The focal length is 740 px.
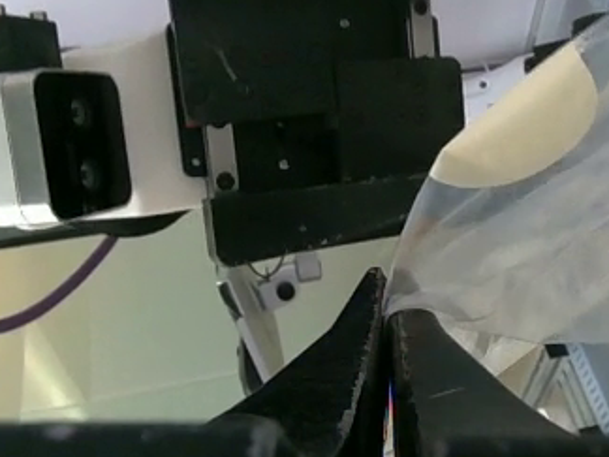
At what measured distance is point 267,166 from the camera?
246mm

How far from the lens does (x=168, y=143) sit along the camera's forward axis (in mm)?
236

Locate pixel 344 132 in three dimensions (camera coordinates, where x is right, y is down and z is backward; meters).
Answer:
(0.013, -0.035, -0.247)

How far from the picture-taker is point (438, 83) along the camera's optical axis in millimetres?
259

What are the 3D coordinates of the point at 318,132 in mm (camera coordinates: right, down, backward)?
(5, -35, -252)

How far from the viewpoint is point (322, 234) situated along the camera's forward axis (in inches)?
9.01

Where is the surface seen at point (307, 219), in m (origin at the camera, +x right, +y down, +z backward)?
(0.001, -0.005, -0.228)

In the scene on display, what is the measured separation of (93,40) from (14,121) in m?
0.64

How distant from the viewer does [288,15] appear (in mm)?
233

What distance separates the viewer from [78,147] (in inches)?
8.22

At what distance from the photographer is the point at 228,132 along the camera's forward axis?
0.775 feet

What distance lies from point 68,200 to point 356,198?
0.271 ft

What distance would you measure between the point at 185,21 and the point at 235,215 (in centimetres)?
5.9

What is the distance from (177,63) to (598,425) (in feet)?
2.50

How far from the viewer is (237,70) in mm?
229

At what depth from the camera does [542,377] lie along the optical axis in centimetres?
97.7

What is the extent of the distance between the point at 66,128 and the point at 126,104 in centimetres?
2.7
